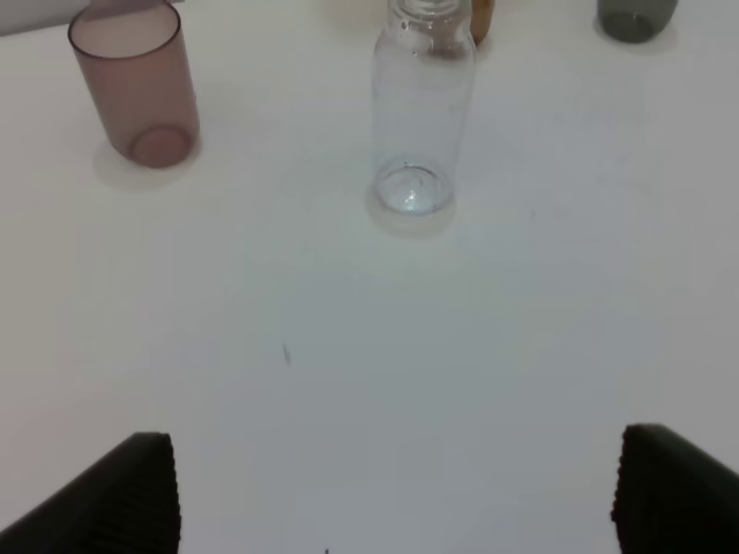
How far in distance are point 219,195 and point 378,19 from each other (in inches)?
9.38

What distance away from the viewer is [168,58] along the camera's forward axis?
419 millimetres

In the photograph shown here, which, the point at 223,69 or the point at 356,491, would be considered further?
the point at 223,69

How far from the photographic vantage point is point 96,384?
1.240 feet

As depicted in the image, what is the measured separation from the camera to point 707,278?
1.407 ft

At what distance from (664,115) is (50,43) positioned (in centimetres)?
48.5

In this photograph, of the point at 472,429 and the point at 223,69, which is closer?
the point at 472,429

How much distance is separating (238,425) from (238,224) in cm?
14.2

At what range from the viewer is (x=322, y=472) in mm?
349

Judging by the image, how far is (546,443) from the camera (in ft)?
1.180

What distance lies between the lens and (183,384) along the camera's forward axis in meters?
0.379

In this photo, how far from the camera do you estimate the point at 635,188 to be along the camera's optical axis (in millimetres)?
477

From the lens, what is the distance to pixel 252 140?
50.3 centimetres

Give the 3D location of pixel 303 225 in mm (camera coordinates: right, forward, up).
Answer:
(-42, 452, 30)

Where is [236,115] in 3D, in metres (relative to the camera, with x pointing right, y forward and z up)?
(-0.098, 0.520, 0.115)

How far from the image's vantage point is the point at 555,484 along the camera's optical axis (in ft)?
1.137

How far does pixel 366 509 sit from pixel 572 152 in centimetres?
29.3

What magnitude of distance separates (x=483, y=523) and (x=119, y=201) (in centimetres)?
30.2

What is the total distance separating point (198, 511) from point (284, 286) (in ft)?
0.454

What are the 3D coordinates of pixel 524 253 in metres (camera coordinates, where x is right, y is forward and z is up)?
(0.098, 0.440, 0.012)
